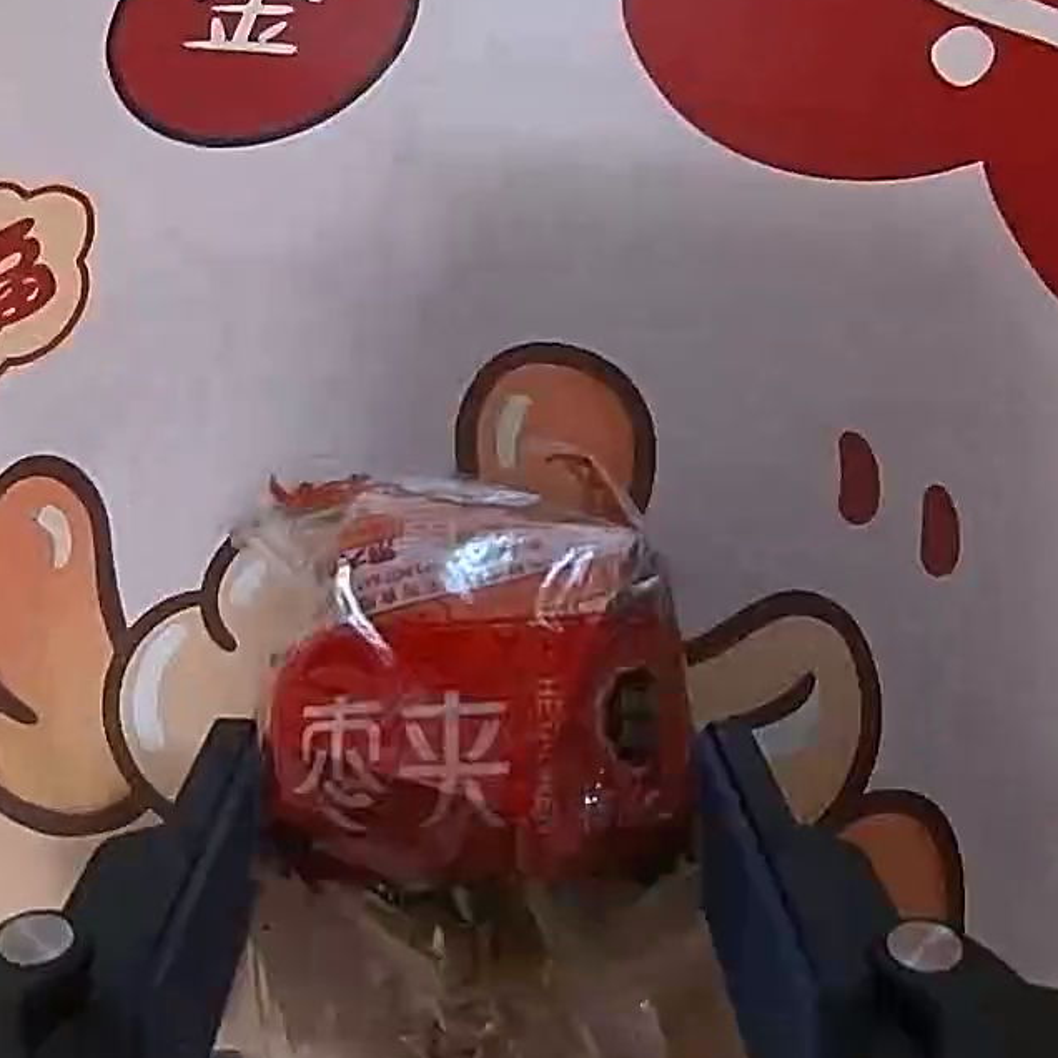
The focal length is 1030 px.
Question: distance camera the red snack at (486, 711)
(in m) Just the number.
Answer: 0.103

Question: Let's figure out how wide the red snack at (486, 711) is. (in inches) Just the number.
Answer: 1.8

